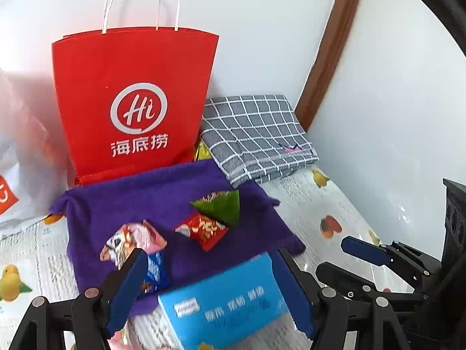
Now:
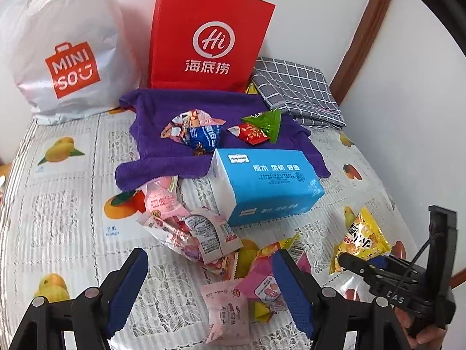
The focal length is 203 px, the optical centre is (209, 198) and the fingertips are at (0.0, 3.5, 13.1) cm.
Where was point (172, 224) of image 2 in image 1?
out of view
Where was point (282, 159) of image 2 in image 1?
[242, 286]
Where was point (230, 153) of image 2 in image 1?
[176, 301]
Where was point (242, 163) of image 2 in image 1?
[192, 314]
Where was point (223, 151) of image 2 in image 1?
[167, 299]
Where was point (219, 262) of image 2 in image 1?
out of view
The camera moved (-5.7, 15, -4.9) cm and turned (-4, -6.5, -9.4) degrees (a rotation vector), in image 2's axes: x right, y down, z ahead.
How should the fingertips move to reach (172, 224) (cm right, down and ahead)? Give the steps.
Same point in image 1: out of view, so can't triangulate
Estimated depth ≈ 22.2 cm
Right of the camera = (x - centre x) × depth / focal length = (172 - 209) × 22.2 / 203 = -4.0 cm
Down from the camera = (y - centre y) × depth / focal length = (224 - 198) × 22.2 / 203 = 2.8 cm
Offset = (right, down, depth) - fingertips = (-4.0, 2.8, 22.2) - (0.0, 3.5, 13.1) = (-4.0, -0.7, 9.1) cm
Is that point where the fingertips would close? no
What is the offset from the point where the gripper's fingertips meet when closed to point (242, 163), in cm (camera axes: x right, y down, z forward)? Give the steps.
Same point in image 1: (192, 314)
Lens distortion: too large to triangulate
Estimated depth ≈ 24.9 cm
Right of the camera ≈ 4.2 cm
Down from the camera ≈ -4.4 cm
Offset = (right, down, depth) - fingertips = (4.2, -4.4, 24.9) - (0.0, 3.5, 13.1) = (4.2, -7.9, 11.8) cm
Is that point where the fingertips would close? no
